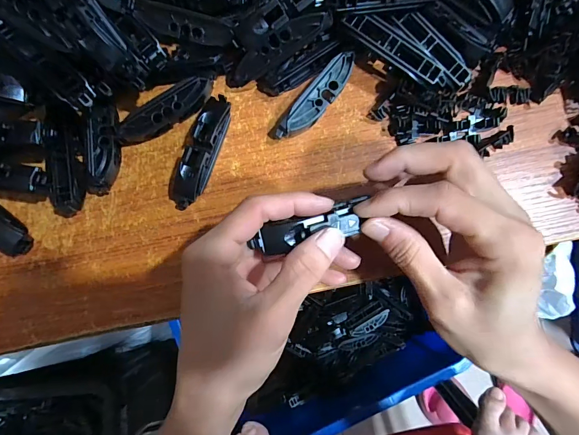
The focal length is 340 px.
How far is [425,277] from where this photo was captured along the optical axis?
161 millimetres

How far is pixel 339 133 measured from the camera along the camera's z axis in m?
0.24

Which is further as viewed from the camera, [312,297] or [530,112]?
[312,297]

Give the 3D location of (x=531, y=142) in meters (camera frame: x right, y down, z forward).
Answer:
(0.168, -0.052, 0.234)

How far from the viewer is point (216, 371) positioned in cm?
14.8

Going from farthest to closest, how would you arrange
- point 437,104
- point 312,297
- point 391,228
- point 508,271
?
point 312,297 > point 437,104 > point 391,228 > point 508,271

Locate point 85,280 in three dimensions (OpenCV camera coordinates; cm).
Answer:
(-14.3, 4.4, 23.6)

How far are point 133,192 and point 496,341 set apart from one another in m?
0.24

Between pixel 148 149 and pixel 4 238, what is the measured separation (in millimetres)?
110

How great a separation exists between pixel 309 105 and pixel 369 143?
5.1cm

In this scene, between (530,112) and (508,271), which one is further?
(530,112)

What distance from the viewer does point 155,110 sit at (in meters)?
0.23

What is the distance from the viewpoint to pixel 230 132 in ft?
0.81

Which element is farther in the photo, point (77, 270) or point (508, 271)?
point (77, 270)

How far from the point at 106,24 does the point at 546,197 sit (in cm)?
30.6

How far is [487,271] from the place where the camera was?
150mm

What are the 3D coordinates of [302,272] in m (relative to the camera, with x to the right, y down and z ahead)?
(0.006, 0.025, 0.153)

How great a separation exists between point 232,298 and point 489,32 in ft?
0.82

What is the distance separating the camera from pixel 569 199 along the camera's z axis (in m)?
0.23

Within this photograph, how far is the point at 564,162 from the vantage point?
231 mm

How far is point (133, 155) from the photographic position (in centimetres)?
24.7

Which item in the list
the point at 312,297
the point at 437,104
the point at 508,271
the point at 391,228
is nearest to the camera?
the point at 508,271

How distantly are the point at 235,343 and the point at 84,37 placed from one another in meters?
0.20
